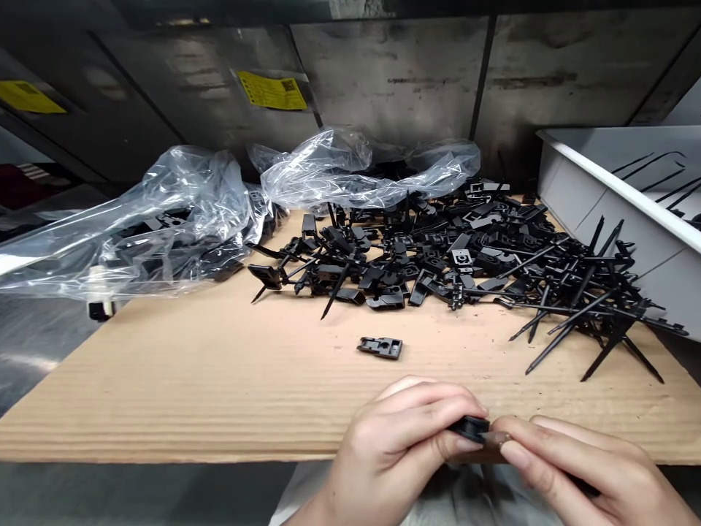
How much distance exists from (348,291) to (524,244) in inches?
8.62

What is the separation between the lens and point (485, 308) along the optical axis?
21.6 cm

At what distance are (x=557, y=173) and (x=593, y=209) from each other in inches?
4.67

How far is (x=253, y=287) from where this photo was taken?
1.043 ft

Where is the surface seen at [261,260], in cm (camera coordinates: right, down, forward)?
(-11.4, -0.5, 35.2)

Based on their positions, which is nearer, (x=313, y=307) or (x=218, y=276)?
(x=313, y=307)

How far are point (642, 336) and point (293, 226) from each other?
467mm

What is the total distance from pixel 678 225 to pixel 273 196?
0.39 metres

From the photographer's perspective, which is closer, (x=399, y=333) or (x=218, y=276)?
(x=399, y=333)

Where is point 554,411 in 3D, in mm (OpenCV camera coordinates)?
(150, 149, 142)

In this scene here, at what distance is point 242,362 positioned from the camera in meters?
0.24

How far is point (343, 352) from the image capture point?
0.22 meters

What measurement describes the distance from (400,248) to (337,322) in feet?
0.39

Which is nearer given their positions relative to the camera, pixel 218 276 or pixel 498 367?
pixel 498 367

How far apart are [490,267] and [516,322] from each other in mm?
81

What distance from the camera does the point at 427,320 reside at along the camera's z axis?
0.22m

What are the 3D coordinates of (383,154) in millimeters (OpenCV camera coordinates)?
(61, -257, 413)

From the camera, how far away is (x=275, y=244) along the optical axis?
37.9 centimetres

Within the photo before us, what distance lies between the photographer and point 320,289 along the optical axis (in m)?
0.28

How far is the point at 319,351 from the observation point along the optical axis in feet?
0.76

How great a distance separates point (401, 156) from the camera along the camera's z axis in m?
0.41
